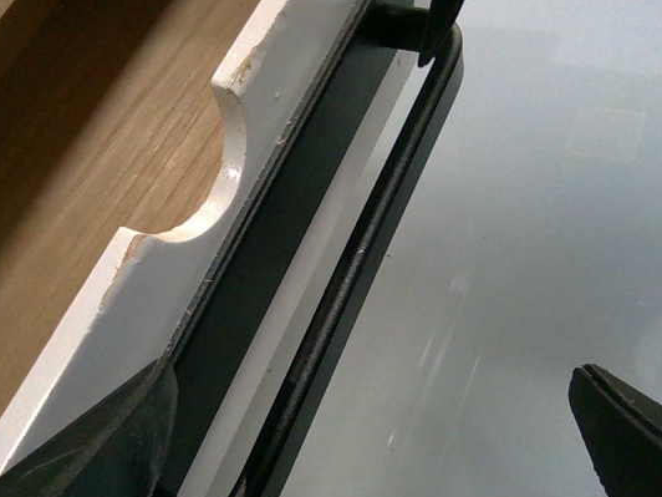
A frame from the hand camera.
[request] the depth at the spot at <638, 446>? Answer in a sentence.
[reply] The z-distance from the camera to the spot at <638, 446> is 80 millimetres.
[request] Find out if the bar handle at <352, 273> is farther than 200 millimetres from the camera
Return a boolean.
[reply] false
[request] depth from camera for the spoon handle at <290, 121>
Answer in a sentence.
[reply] There isn't a spoon handle in this view.
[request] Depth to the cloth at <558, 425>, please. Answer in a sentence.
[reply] This photo doesn't show any cloth.
